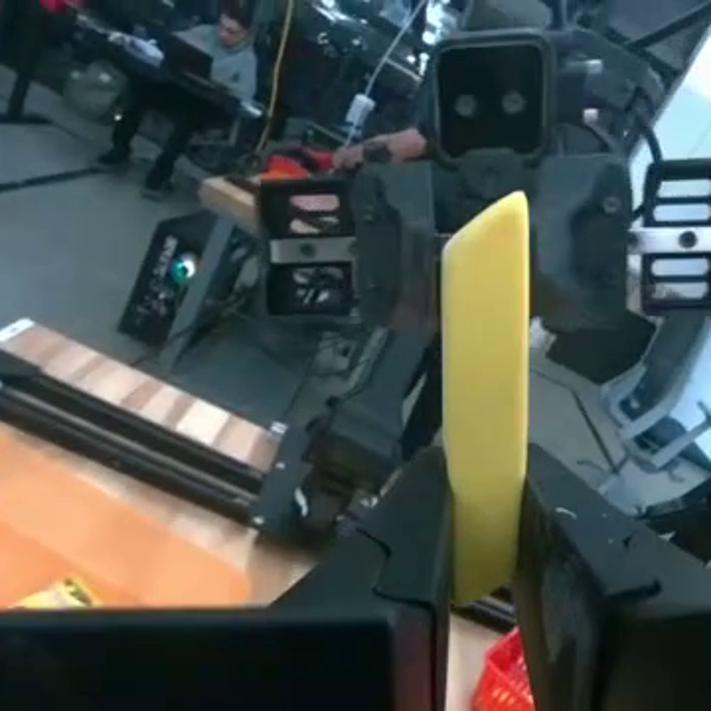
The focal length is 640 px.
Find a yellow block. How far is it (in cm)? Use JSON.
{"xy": [486, 249], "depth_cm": 8.9}
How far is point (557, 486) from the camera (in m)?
0.09
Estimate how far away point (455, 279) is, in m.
0.09
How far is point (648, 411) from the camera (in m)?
2.99
